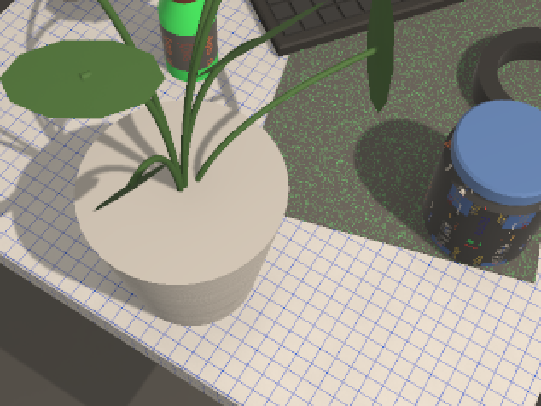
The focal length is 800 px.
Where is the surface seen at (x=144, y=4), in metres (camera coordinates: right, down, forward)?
(-0.115, -0.181, 0.726)

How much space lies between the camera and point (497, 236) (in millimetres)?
554

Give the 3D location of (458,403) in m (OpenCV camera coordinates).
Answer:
(0.128, 0.136, 0.554)

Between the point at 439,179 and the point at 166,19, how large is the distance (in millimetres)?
245

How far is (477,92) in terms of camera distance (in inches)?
26.31

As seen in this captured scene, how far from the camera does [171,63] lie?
671 millimetres

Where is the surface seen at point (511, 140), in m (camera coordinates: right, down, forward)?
(0.160, -0.041, 0.532)

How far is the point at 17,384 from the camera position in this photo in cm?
136.7

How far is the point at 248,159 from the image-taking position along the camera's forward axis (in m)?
0.51

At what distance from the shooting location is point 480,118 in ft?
1.77

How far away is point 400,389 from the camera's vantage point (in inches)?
21.98

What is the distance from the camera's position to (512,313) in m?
0.59

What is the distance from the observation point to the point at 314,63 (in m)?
0.69

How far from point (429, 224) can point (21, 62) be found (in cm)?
33.9
